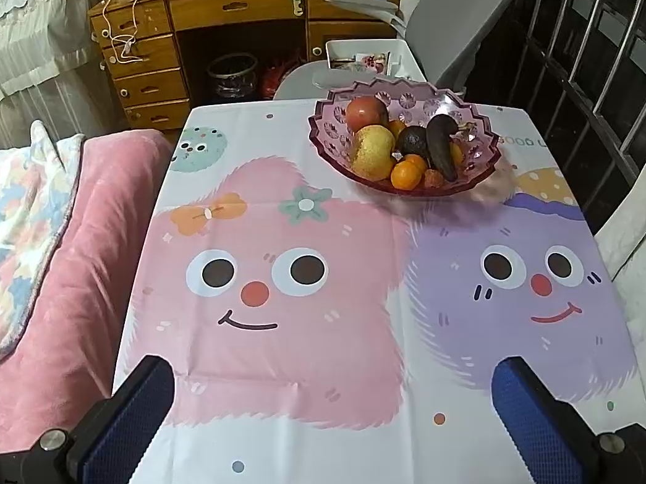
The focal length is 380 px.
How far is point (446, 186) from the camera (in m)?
0.481
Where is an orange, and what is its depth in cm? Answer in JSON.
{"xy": [408, 174], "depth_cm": 47.7}
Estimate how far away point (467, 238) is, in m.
0.497
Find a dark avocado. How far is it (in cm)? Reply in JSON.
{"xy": [442, 124], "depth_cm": 51.6}
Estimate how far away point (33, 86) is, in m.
1.128
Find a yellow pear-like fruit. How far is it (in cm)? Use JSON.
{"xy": [373, 144], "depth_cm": 47.2}
